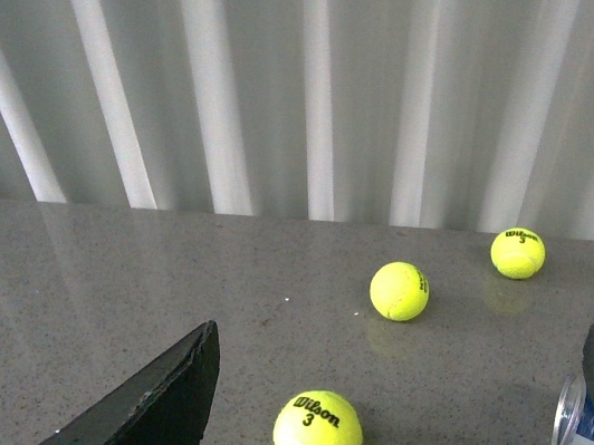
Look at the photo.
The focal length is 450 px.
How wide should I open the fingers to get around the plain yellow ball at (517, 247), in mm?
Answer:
Roughly 70 millimetres.
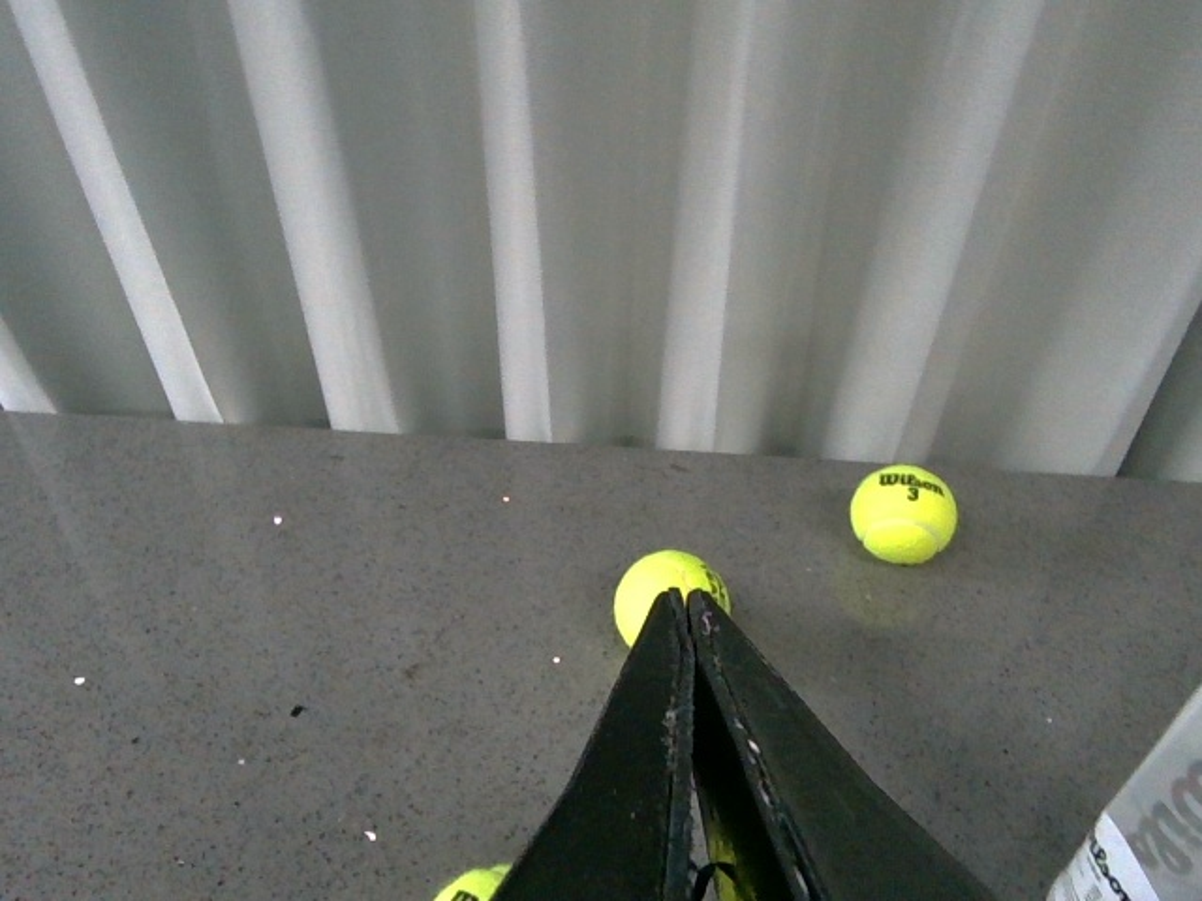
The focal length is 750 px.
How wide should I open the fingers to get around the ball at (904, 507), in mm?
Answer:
Roughly 69 millimetres.
